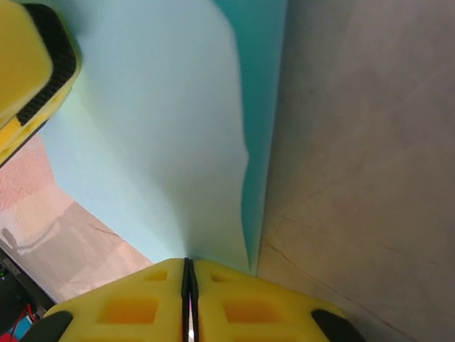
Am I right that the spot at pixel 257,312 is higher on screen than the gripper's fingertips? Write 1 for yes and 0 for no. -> 0
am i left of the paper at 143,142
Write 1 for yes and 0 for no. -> 0
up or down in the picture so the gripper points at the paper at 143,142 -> up
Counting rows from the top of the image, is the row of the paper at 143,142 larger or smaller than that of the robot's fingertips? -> smaller
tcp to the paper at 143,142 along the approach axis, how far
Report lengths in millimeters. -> 6
